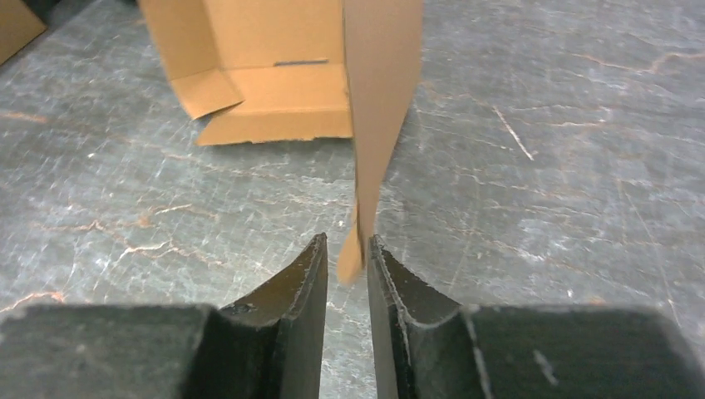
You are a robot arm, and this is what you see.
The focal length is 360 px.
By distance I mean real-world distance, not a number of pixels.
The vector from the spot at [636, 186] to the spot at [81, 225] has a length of 0.502 m.
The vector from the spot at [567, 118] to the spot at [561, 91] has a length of 0.034 m.
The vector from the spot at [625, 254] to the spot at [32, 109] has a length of 0.603 m.
